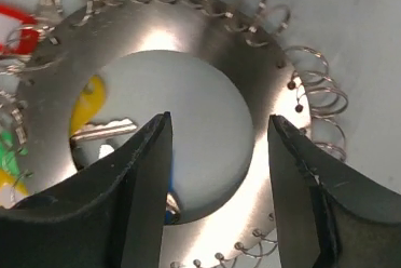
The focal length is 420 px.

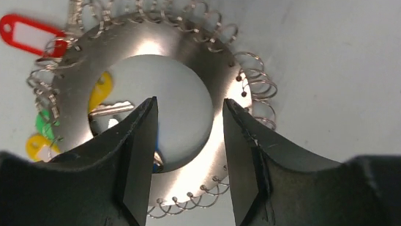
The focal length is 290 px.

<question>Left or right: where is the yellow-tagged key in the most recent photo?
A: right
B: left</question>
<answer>B: left</answer>
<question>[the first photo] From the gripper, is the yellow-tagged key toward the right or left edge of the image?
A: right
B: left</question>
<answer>B: left</answer>
